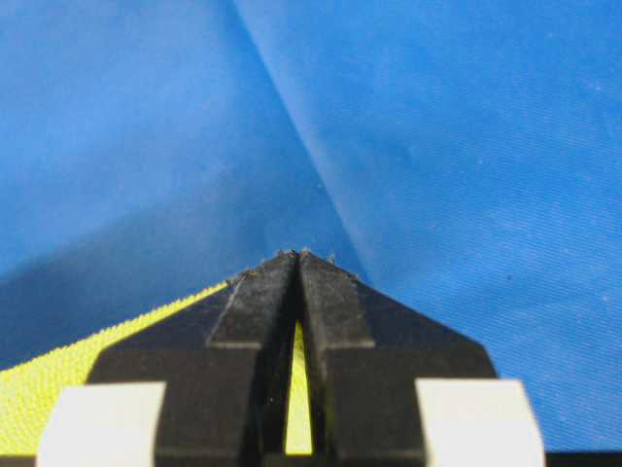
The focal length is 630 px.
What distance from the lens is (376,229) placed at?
25.2 centimetres

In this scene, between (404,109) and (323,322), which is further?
(404,109)

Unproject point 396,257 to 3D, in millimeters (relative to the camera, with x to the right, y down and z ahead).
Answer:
(35, 6, 250)

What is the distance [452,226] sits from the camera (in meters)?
0.252

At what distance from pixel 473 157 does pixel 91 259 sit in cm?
15.9

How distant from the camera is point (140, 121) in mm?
264

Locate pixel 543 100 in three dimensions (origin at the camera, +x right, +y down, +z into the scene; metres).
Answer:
(0.100, -0.060, 0.266)

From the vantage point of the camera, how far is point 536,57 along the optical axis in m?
0.271

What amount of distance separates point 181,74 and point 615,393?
215 millimetres

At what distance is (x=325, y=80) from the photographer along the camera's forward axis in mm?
268

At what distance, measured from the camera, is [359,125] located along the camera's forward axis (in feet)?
0.864

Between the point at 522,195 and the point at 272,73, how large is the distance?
0.115 metres

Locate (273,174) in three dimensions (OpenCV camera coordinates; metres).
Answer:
(-0.014, -0.028, 0.258)

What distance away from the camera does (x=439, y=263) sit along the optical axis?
0.249 meters

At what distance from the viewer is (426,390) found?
3.04 inches

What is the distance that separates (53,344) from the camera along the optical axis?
24.2cm

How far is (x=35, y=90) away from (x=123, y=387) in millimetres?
227

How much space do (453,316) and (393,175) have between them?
6.1cm

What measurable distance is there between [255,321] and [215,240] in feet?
0.506

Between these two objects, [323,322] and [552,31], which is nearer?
[323,322]
